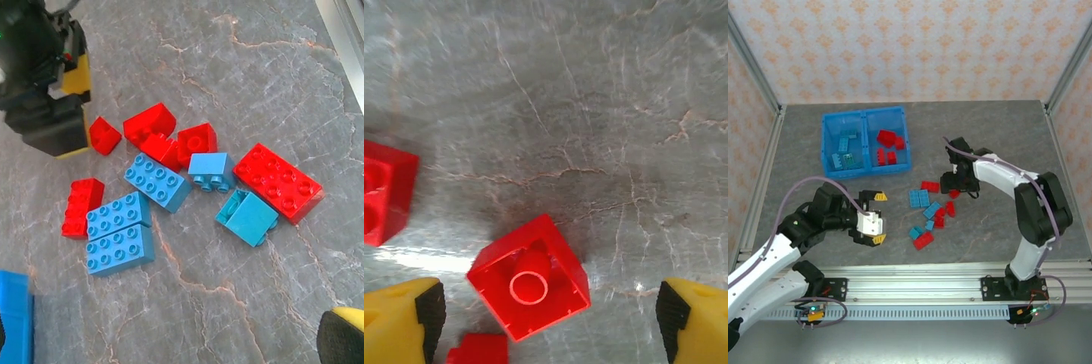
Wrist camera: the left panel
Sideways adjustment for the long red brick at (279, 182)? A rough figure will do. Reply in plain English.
To be in line with the long red brick at (279, 182), the fingertips should slide 9 centimetres to the right.
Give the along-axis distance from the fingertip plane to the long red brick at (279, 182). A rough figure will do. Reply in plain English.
The gripper's remaining advance to be level with the long red brick at (279, 182) is 16 centimetres.
